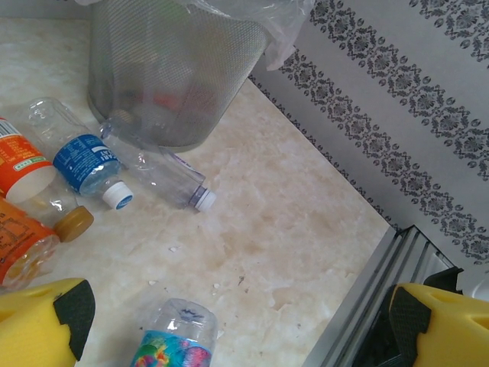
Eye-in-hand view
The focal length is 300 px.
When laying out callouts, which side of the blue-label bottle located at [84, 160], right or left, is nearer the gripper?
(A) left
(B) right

B

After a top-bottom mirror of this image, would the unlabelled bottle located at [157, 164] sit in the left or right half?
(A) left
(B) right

A

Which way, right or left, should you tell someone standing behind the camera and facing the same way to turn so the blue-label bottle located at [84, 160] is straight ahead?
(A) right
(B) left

B

